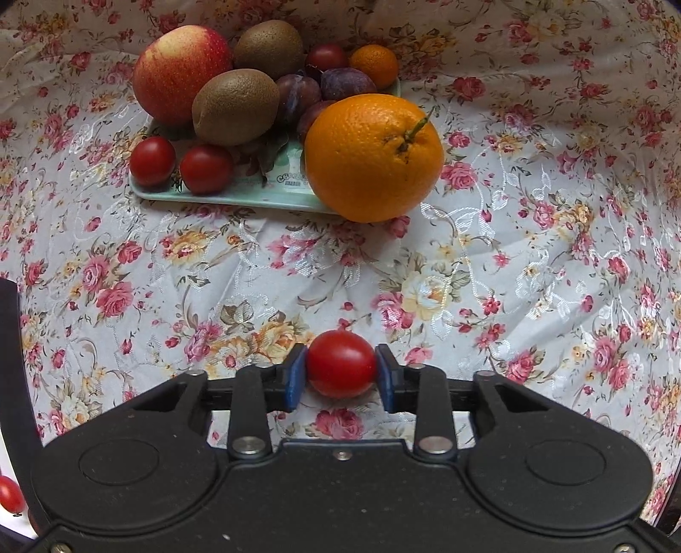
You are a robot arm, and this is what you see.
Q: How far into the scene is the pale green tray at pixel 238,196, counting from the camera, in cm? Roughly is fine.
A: 18cm
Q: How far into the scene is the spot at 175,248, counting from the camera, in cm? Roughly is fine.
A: 17cm
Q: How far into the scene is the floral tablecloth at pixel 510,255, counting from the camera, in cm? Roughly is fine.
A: 18cm
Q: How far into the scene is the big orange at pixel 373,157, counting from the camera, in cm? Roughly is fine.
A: 12cm
